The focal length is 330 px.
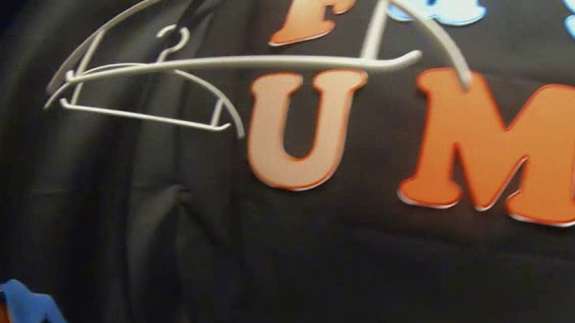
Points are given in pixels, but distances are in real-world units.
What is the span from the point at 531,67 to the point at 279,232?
2.228ft

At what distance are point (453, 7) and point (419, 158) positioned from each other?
1.273 feet

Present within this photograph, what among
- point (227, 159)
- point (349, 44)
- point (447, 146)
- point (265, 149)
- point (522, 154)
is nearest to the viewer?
point (522, 154)

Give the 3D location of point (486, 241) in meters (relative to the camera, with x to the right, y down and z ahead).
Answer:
(0.331, 0.152, 0.458)

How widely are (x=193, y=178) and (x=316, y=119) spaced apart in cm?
44.0

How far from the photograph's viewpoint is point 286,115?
2.453ft

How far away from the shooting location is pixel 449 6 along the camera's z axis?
568 millimetres

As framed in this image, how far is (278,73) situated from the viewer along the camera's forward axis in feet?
2.524

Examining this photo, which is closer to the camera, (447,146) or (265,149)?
(447,146)

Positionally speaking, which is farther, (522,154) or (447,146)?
(447,146)

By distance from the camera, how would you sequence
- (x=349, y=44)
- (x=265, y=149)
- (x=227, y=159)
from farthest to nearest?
(x=227, y=159) → (x=265, y=149) → (x=349, y=44)

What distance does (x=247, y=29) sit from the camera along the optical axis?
35.33 inches

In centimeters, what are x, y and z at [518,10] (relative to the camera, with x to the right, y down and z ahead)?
(41.2, -38.4, 48.2)

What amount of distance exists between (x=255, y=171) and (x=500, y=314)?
0.644 meters

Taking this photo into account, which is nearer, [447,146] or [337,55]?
[447,146]

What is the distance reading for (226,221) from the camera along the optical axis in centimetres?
92.6

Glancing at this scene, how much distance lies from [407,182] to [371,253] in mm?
188

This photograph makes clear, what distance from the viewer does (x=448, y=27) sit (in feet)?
1.815

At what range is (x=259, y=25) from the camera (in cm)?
87.1

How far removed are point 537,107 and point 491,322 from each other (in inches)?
18.26

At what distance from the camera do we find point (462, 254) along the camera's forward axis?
1.590 ft

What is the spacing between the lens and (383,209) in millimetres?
590

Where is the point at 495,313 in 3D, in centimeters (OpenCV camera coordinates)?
(35.3, 31.1, 43.2)
